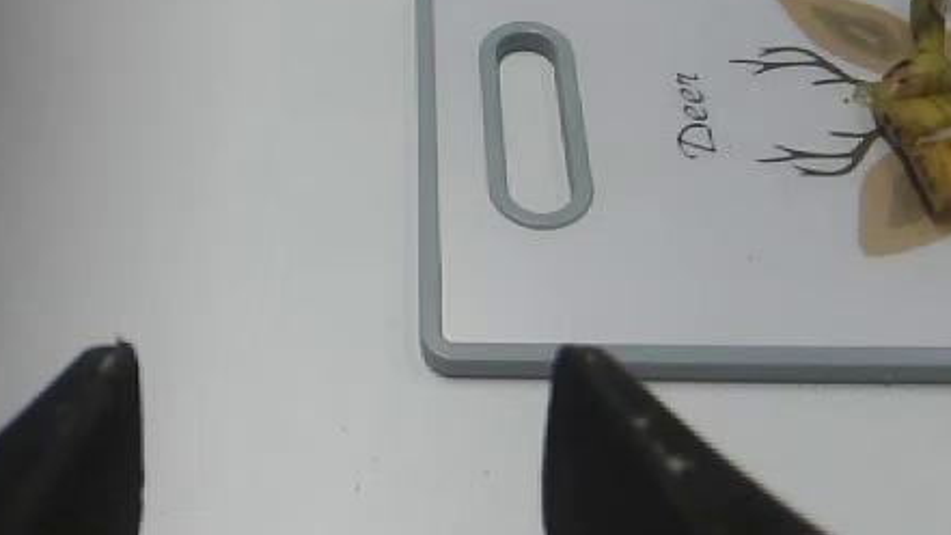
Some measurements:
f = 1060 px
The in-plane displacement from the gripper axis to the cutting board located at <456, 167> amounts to 5.0 centimetres right and 8.7 centimetres down.
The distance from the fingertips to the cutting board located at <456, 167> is 31.5 centimetres.
